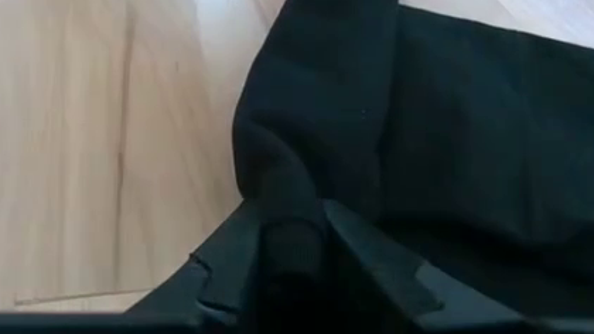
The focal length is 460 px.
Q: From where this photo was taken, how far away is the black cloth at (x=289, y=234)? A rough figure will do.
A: 0.09 m
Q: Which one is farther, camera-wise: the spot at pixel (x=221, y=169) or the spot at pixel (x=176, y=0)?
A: the spot at pixel (x=176, y=0)
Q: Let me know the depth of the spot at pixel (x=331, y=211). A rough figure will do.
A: 0.10 m
